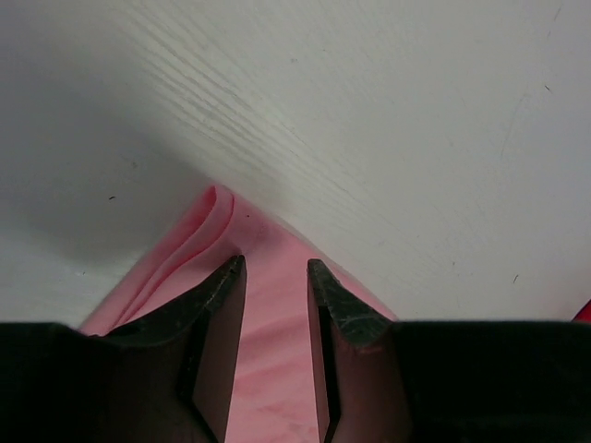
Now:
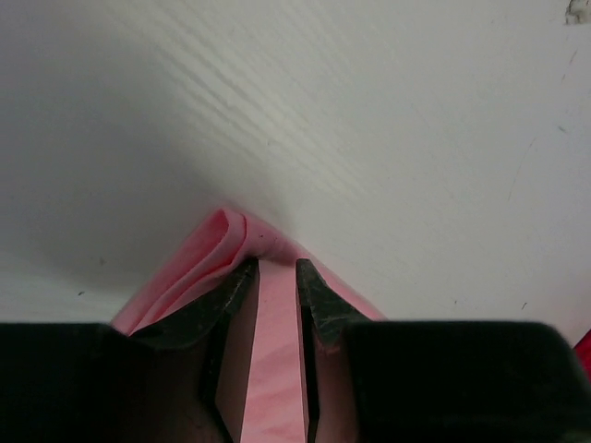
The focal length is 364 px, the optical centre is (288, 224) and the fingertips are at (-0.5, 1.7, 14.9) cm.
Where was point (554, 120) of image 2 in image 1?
[540, 78]
